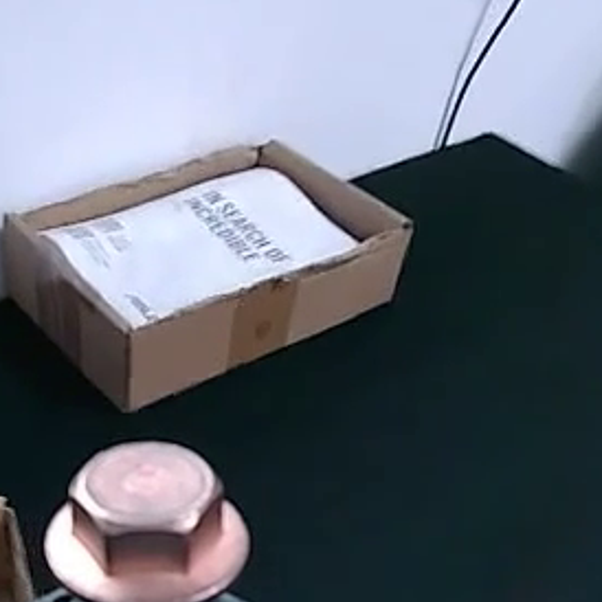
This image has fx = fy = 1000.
Relative to the cardboard box at [152, 361], is steering to the left a move toward or away from it?
toward

Would the long copper-coloured hex-head bolt at [148, 541] be in the half of this photo touching the neighbouring image if the neighbour went on the right?
no

